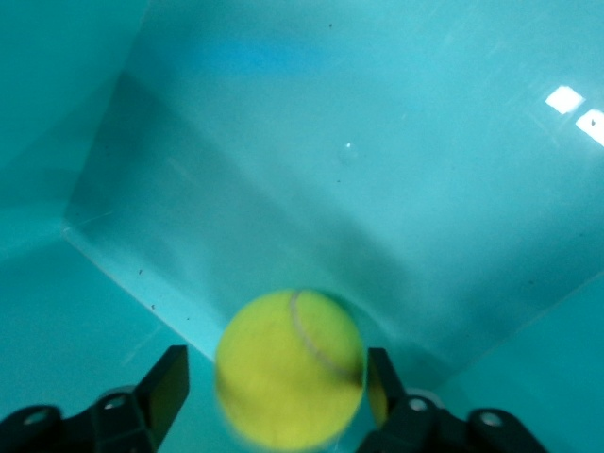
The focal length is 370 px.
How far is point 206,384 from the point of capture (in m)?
0.205

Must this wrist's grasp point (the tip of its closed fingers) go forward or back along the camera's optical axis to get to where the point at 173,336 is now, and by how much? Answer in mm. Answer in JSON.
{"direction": "forward", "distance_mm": 49}

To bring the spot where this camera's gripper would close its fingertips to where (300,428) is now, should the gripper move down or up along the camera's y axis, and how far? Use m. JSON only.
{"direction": "down", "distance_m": 0.021}

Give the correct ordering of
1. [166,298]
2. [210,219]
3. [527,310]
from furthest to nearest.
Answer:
[166,298]
[210,219]
[527,310]

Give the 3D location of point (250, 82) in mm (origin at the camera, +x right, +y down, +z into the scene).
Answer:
(-23, -62, 155)

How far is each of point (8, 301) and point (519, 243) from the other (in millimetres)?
235

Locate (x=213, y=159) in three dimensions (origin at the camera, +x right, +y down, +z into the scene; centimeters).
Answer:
(-4.3, -3.2, 17.2)

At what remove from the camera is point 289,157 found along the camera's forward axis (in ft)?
0.531

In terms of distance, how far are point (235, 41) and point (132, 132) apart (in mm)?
70

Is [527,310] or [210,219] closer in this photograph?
[527,310]

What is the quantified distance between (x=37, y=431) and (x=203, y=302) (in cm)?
10.9

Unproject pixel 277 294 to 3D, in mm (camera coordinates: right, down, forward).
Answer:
(-13, 32, 177)

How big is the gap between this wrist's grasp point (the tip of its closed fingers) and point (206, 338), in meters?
0.067

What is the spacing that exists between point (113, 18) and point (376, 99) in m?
0.113

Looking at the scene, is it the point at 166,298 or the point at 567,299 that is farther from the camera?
the point at 166,298

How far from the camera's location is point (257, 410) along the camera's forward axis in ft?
0.483

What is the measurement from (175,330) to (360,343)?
0.371ft

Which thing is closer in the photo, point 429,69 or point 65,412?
point 429,69

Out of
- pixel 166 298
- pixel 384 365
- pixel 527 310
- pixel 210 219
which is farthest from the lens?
pixel 166 298

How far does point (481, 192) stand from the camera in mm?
146

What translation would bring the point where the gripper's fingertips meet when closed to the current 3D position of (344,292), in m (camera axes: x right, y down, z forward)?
(0.031, -0.029, 0.014)

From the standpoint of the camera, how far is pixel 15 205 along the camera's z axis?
179mm

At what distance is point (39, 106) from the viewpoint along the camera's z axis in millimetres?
152

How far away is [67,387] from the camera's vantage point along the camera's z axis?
16.5 centimetres

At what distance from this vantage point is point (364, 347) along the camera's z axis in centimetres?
18.6

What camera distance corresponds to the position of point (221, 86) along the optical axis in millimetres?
159

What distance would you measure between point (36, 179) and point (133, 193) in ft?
0.148
